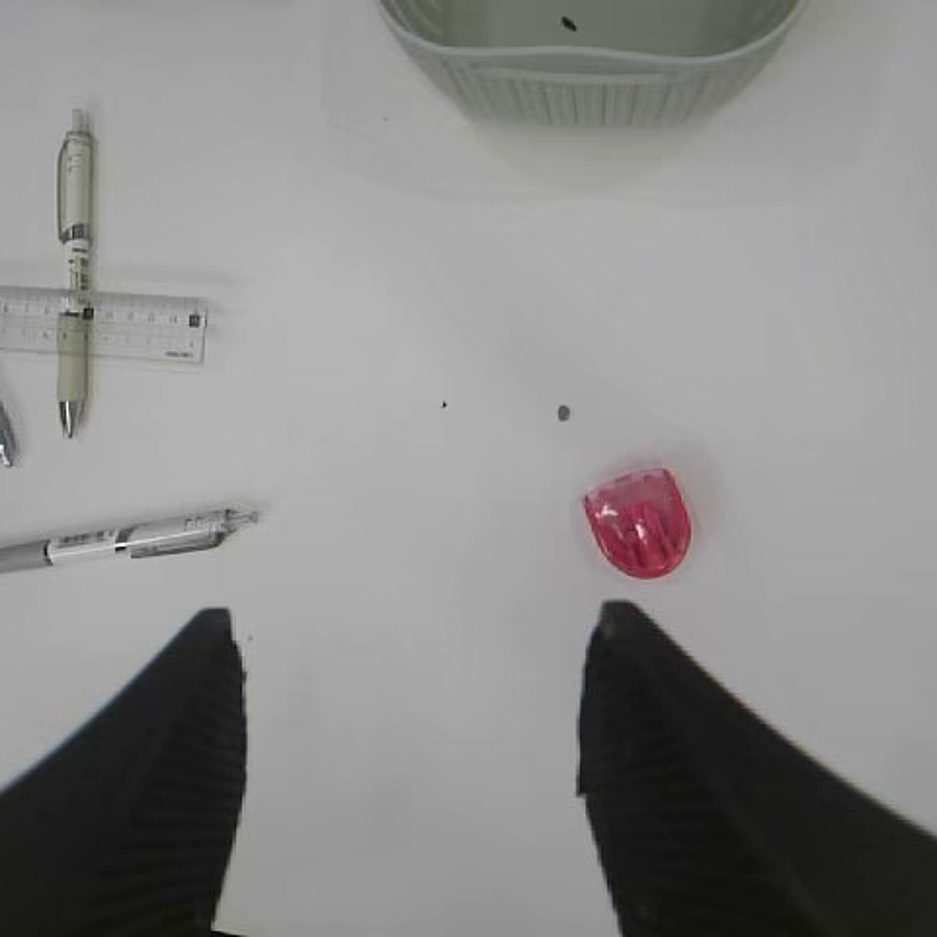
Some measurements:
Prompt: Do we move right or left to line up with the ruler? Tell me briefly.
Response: Looks like left.

